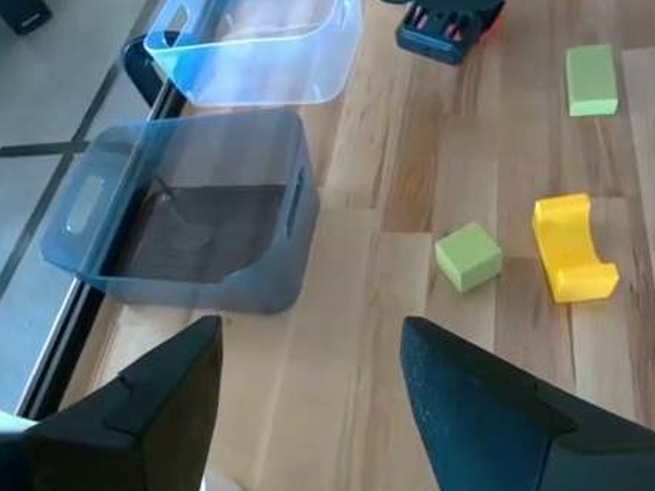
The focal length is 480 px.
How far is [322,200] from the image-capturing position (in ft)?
1.35

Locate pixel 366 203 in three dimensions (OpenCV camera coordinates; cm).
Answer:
(3.1, -3.4, 39.9)

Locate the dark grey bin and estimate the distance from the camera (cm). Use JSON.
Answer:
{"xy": [198, 209], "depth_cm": 44.0}

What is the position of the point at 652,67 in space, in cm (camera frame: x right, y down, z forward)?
(24.8, -13.7, 40.0)

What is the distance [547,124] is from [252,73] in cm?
25.9

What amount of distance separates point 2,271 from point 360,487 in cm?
213.1

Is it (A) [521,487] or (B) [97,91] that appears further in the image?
(B) [97,91]

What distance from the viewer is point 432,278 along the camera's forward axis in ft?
1.15

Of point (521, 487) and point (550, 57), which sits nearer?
point (521, 487)

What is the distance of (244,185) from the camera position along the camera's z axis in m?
0.44

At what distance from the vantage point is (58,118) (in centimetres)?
243.0

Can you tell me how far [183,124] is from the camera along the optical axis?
1.283 ft

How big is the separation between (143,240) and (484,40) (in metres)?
0.37

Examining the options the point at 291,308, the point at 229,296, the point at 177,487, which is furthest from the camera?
the point at 291,308

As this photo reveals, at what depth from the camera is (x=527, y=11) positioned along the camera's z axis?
1.541 feet

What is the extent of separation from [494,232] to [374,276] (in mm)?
90

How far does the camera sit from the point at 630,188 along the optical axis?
13.83 inches

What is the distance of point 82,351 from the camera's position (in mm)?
387
